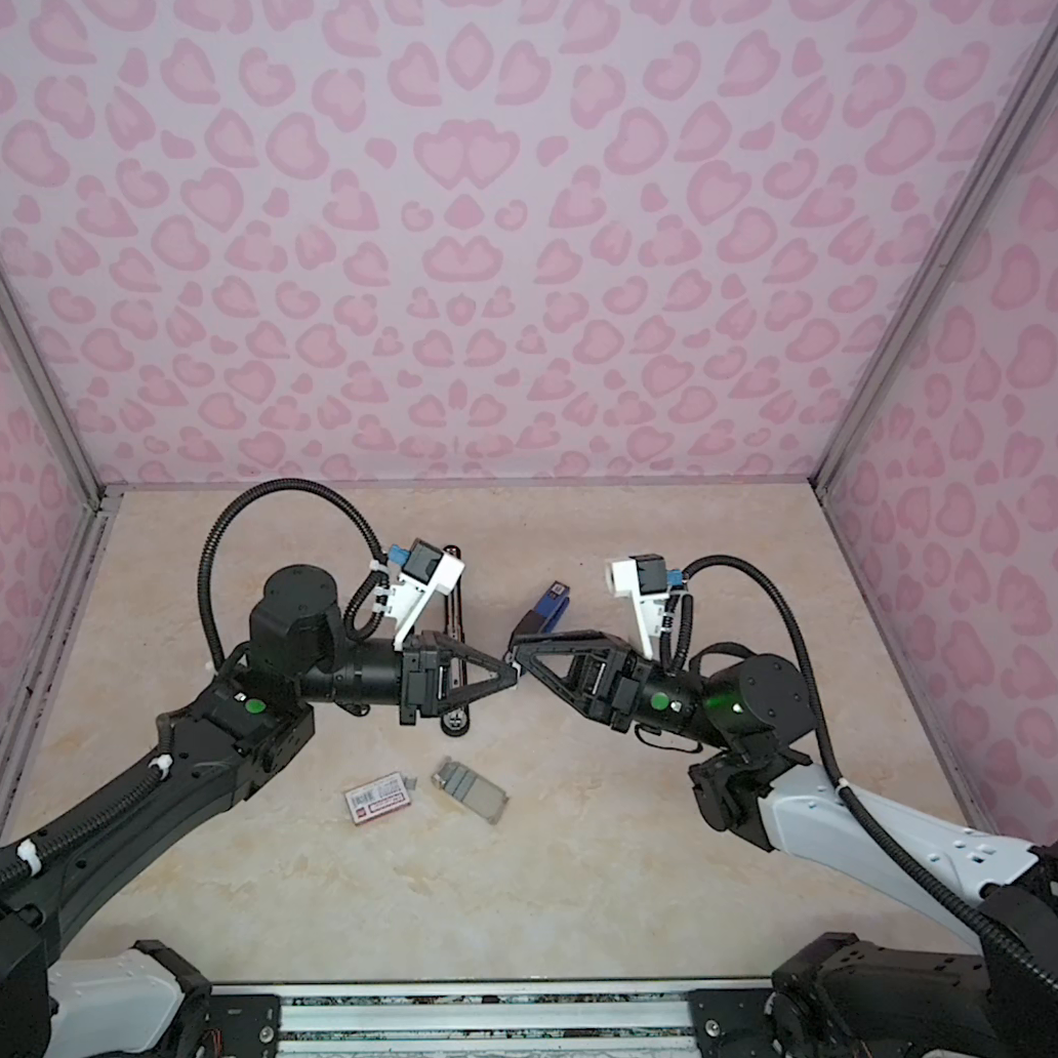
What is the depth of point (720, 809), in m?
0.634
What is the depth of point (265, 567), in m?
1.125
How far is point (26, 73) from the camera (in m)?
0.807
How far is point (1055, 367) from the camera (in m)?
0.836
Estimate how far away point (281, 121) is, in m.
0.855
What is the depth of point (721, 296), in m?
1.024
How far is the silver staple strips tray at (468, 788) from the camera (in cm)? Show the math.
Physical span ≈ 9.4 cm
Opposite edges: (435, 766), (502, 810)
Apparent span = sqrt((502 - 435)^2 + (810 - 766)^2) = 80 px
Focal length ≈ 770 px
Depth = focal length * physical span / apparent span = 770 * 9.4 / 80 = 90.5 cm
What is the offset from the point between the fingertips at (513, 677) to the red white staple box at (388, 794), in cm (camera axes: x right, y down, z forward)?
-11.7, 17.4, 23.0
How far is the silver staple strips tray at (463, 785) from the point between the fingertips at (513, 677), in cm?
30.3
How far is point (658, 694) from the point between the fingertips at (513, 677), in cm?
12.3
